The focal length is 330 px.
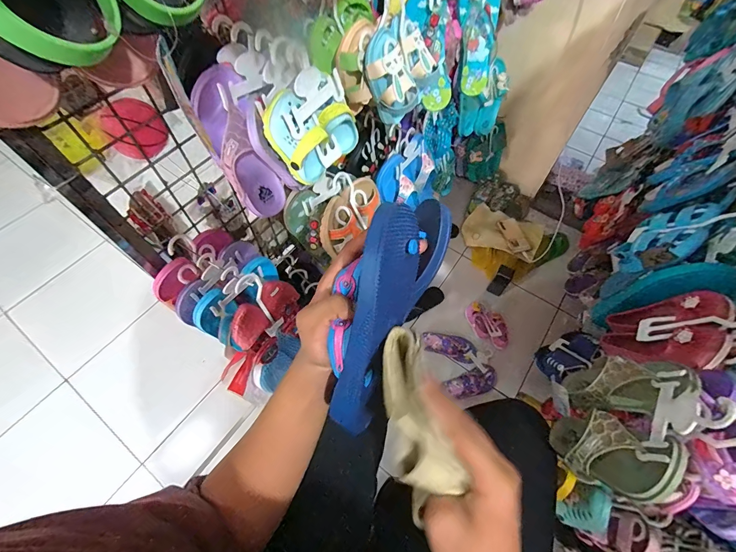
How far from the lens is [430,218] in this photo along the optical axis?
368 millimetres

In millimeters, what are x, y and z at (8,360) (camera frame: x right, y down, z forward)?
(-1345, 317, 1250)

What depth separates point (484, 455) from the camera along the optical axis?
252 mm

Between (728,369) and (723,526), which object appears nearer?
(723,526)

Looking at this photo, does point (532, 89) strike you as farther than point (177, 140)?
Yes

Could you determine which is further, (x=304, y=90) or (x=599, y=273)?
(x=599, y=273)

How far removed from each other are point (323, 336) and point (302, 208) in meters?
0.422

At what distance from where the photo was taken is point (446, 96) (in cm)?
64.1

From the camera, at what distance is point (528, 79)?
1091 mm

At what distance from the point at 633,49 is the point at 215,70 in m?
2.649

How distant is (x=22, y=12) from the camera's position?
0.151 metres

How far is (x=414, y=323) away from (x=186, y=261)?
31.02 inches

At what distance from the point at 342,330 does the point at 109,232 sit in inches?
17.52

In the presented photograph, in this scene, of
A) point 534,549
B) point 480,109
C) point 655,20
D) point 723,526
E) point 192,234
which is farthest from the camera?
point 655,20

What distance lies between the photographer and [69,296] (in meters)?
1.366

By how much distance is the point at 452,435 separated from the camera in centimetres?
25.6

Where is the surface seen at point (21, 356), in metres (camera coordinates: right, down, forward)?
(-1.326, 0.309, 1.280)

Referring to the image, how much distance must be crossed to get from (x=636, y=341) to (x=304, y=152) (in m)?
0.581

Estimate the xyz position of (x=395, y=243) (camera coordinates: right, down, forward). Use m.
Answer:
(0.024, -0.028, 0.293)

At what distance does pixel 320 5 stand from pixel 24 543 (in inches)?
28.45

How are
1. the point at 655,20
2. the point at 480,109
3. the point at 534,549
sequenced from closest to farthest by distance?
the point at 534,549, the point at 480,109, the point at 655,20

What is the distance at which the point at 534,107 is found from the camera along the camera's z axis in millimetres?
1148

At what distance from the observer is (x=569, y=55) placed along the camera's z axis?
996 mm
